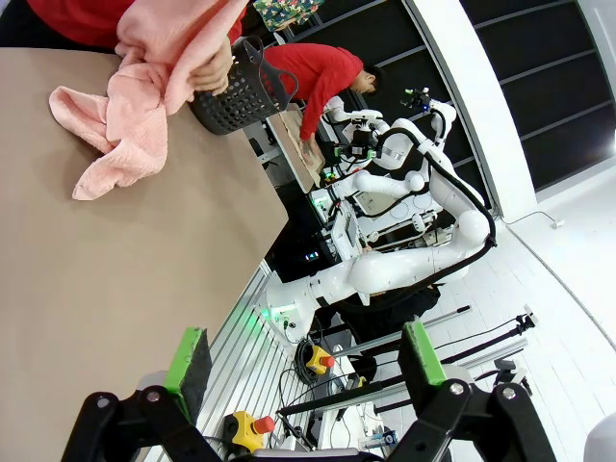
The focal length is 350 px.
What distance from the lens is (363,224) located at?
3.08 m

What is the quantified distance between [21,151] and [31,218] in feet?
0.32

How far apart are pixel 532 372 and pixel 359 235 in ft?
6.26

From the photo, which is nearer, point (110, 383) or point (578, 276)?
point (110, 383)

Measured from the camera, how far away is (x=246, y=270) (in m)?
0.79

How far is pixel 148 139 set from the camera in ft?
1.79

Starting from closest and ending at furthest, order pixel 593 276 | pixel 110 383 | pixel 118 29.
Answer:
1. pixel 110 383
2. pixel 118 29
3. pixel 593 276

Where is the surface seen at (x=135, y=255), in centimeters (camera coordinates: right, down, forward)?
(-26.2, 2.9, 48.8)

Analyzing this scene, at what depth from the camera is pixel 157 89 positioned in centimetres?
58.6

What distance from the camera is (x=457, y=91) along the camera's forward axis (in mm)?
3916

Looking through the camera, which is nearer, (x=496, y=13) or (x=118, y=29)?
(x=118, y=29)

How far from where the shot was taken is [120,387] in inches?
14.41

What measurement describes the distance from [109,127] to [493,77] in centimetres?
456.6

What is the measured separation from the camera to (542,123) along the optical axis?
385.2 centimetres

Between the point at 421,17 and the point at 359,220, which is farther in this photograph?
the point at 421,17

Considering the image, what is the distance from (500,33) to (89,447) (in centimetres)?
501.6

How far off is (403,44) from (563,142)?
265.4 centimetres

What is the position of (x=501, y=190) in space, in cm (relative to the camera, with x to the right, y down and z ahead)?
(266.4, -63.5, 425.0)

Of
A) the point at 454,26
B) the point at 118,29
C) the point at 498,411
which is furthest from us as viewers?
the point at 454,26

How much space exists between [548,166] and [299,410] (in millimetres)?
4976

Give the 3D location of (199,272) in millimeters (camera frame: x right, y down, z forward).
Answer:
(-200, 67, 625)

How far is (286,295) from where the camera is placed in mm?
1086

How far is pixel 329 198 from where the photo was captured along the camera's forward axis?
2132 mm
